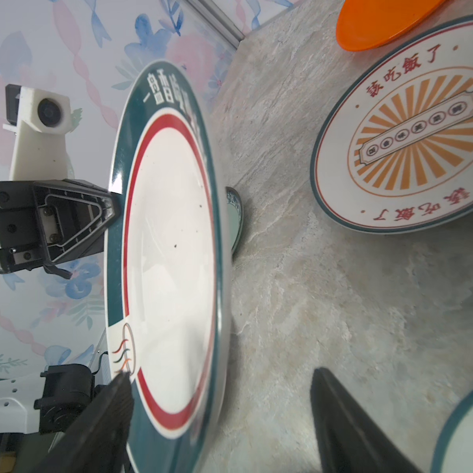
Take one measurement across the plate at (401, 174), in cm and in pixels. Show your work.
Actual size ≈ 18.7 cm
Edge pixels: (389, 232), (443, 24)
Size in pixels = √((443 − 389)² + (232 − 24)²) = 215 px
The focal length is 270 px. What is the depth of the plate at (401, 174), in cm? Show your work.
Distance from the camera = focal length × actual size / size in pixels = 270 × 18.7 / 215 = 23.5 cm
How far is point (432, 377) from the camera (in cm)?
17.6
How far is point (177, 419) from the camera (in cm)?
11.7
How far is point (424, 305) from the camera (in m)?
0.192
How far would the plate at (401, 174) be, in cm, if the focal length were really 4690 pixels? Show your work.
Distance from the camera = focal length × actual size / size in pixels = 4690 × 18.7 / 215 = 407.9 cm
